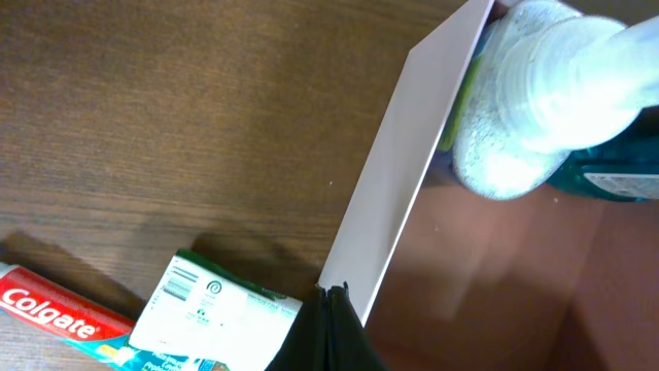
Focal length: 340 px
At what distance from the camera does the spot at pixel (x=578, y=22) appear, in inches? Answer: 4.1
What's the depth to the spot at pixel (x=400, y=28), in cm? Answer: 22.7
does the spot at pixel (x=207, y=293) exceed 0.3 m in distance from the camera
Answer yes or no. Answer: no
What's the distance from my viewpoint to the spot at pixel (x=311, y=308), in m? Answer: 0.079
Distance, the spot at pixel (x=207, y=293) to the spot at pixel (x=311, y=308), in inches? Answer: 4.7
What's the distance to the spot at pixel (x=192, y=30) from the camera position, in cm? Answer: 20.6
